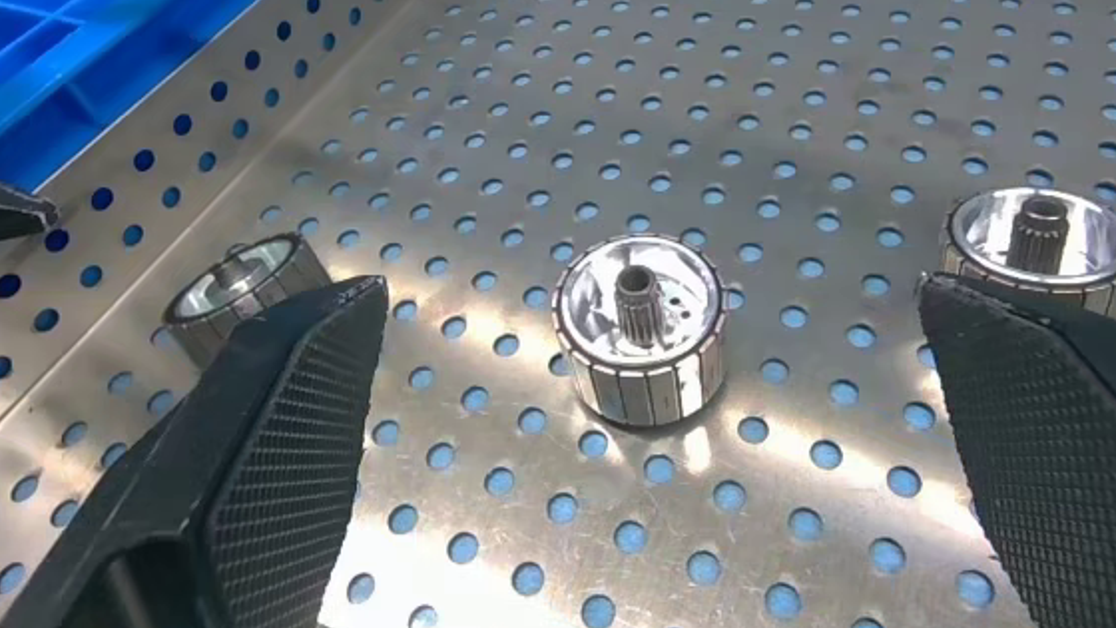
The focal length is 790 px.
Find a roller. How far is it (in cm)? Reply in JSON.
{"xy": [638, 325], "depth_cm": 17.4}
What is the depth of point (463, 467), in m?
0.187
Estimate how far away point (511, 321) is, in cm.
21.2
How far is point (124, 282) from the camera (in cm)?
23.9
